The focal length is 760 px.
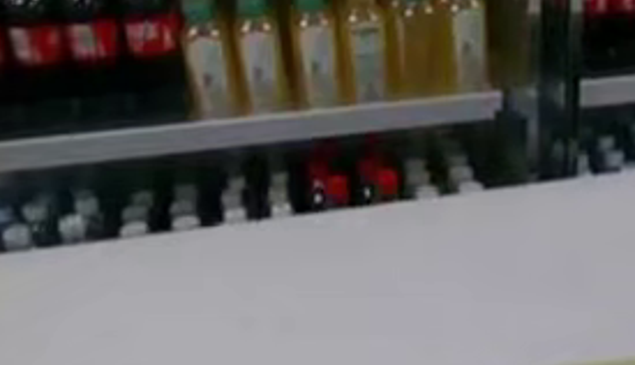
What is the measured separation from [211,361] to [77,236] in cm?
74.7

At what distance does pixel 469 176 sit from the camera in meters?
1.208

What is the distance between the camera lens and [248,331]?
46.5 cm

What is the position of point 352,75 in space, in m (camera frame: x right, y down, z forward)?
(0.052, -0.148, 1.092)

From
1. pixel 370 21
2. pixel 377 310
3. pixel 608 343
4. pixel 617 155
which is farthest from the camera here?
pixel 617 155

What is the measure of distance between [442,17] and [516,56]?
0.410 feet

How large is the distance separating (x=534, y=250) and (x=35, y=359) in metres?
0.321

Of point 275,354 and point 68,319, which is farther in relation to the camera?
point 68,319

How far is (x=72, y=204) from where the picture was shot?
1.234 meters

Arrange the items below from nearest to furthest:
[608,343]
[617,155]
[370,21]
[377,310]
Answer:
[608,343], [377,310], [370,21], [617,155]

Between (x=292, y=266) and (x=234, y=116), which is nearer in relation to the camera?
(x=292, y=266)

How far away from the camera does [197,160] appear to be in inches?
52.24

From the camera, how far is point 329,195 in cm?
114.8

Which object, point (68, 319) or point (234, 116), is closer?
point (68, 319)

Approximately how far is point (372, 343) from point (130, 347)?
0.143m

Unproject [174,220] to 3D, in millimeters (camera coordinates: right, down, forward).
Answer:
(-204, 58, 1162)

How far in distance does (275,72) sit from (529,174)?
378 millimetres

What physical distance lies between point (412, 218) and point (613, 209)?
0.155m

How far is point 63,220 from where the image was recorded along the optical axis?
1145mm

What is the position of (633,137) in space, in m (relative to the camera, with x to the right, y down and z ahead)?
(0.544, -0.080, 1.259)

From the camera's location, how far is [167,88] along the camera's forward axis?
3.595ft

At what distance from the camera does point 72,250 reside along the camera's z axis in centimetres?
59.2

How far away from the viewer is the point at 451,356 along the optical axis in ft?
1.356
